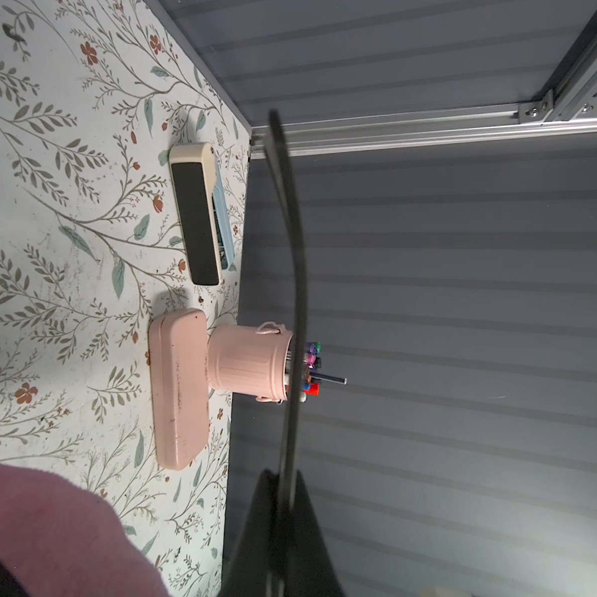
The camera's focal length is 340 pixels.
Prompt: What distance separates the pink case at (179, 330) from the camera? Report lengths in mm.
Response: Approximately 354 mm

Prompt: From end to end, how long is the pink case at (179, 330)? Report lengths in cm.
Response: Approximately 17 cm

